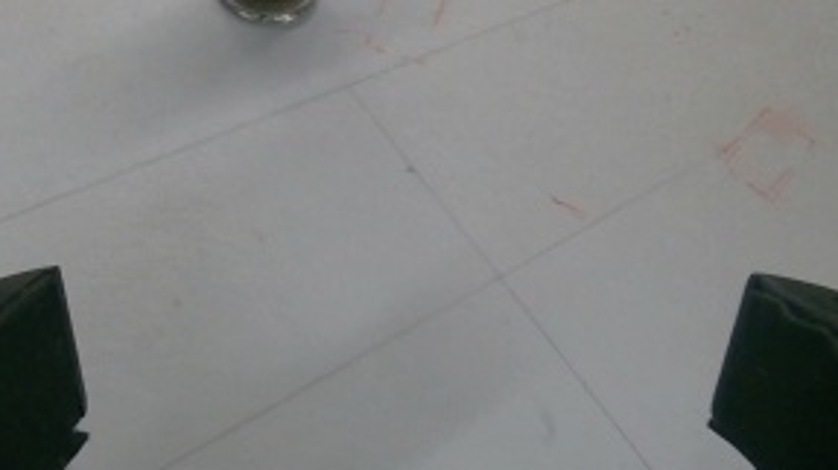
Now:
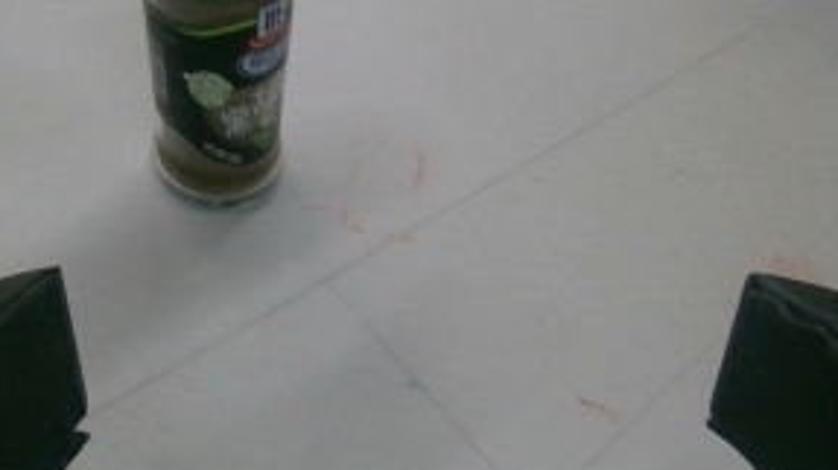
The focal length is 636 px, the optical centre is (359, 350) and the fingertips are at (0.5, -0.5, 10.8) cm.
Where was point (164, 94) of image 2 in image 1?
out of view
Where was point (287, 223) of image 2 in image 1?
[319, 40]
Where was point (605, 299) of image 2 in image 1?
[592, 125]
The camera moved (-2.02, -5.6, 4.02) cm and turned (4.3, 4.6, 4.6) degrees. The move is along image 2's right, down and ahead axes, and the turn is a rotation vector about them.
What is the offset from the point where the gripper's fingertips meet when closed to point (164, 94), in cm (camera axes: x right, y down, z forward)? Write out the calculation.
In image 1: out of view, so can't triangulate
Estimated depth: about 17.0 cm
Right of the camera = (x - centre x) * depth / focal length = (164 - 359) * 17.0 / 636 = -5.2 cm
Down from the camera = (y - centre y) * depth / focal length = (94 - 350) * 17.0 / 636 = -6.8 cm
Offset = (right, down, depth) - fingertips = (-5.2, -6.8, 17.0) - (0.5, -0.5, 10.8) = (-5.7, -6.3, 6.2) cm
Between the fingers? no
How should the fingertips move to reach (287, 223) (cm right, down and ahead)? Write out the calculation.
In image 1: (319, 40)
Lens distortion: small
Without the rotation = (319, 40) rotated by (-4.3, -4.6, -4.6) degrees = (247, 100)
Parallax in y = 100 - 223 = -123 px
Pixels from centre = 100 - 350 = -250 px
Depth = (focal length * move down - pixels from centre * move ahead) / parallax = (636 * (-5.6) - (-250) * 4.02) / (-123) = (-3561.6 - (-1005)) / (-123) = -2556.6 / (-123) = 20.8 cm
Right of the camera = (x - centre x) * depth / focal length = (287 - 359) * 20.8 / 636 = -2.4 cm
Down from the camera = (y - centre y) * depth / focal length = (223 - 350) * 20.8 / 636 = -4.2 cm
Offset = (right, down, depth) - fingertips = (-2.4, -4.2, 20.8) - (0.5, -0.5, 10.8) = (-2.9, -3.7, 10.0) cm
Between the fingers? no
